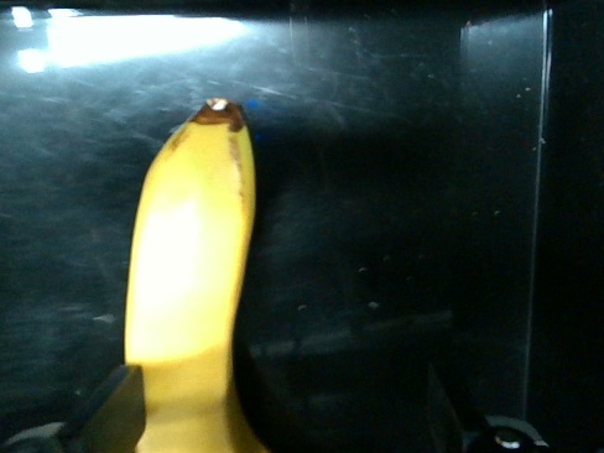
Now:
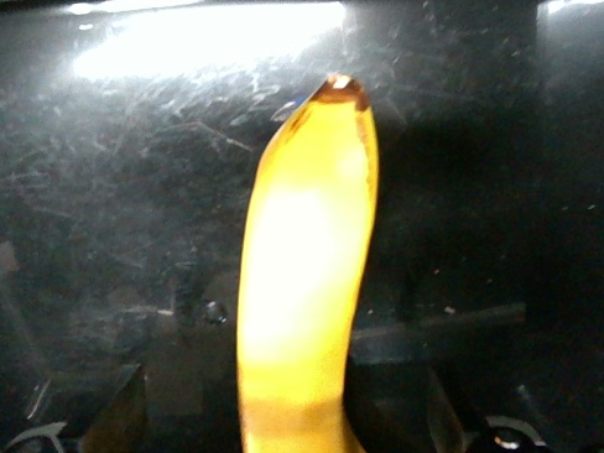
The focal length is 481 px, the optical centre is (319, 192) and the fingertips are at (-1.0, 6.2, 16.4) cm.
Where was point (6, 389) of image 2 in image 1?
out of view
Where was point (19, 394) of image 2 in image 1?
out of view
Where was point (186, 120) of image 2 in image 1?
[128, 127]
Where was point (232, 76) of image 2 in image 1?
[172, 87]
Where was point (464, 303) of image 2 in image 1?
[387, 298]
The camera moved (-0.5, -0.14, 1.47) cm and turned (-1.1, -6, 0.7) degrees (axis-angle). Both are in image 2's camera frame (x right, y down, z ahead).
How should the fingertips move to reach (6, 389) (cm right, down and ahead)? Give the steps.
Same point in image 1: out of view, so can't triangulate
Estimated depth ≈ 17.9 cm
Right of the camera ≈ -11.8 cm
Down from the camera ≈ 7.4 cm
From the fingertips = (right, down, depth) − fingertips = (-11.8, 7.4, 17.9) − (-1.0, 6.2, 16.4) = (-10.8, 1.2, 1.5) cm
Is that point where the fingertips would close? no
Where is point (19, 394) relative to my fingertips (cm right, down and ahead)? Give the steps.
Same point in image 1: out of view, so can't triangulate
Estimated depth ≈ 18.0 cm
Right of the camera ≈ -11.4 cm
Down from the camera ≈ 7.6 cm
From the fingertips = (right, down, depth) − fingertips = (-11.4, 7.6, 18.0) − (-1.0, 6.2, 16.4) = (-10.4, 1.4, 1.6) cm
Is that point where the fingertips would close? no
